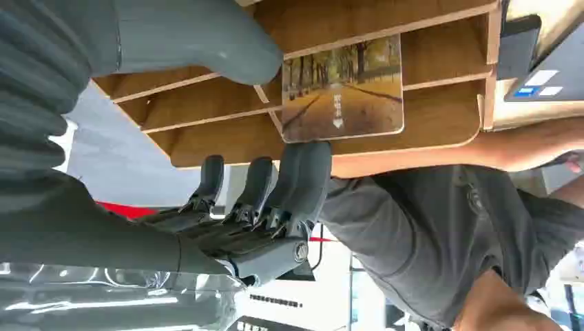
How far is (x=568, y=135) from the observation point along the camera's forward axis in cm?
36.4

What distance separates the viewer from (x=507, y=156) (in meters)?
0.374

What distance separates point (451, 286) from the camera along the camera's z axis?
47.0cm

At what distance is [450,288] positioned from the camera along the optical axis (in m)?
0.471

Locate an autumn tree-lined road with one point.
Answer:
(341, 89)

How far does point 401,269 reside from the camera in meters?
0.446
